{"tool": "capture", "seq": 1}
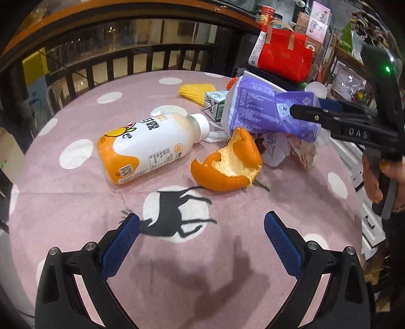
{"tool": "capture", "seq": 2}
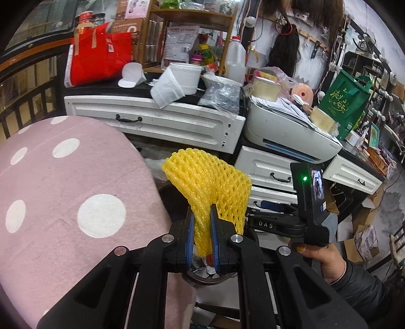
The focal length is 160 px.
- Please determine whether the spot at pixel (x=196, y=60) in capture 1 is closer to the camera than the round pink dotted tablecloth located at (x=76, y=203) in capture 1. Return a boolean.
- false
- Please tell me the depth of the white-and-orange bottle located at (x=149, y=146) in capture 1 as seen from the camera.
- about 14.9 centimeters
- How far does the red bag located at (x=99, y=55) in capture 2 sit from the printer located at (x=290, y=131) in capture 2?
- about 74.2 centimeters
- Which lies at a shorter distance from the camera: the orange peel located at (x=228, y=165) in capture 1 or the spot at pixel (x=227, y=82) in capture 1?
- the orange peel located at (x=228, y=165) in capture 1
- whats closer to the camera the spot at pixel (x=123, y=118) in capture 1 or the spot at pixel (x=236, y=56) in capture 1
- the spot at pixel (x=123, y=118) in capture 1
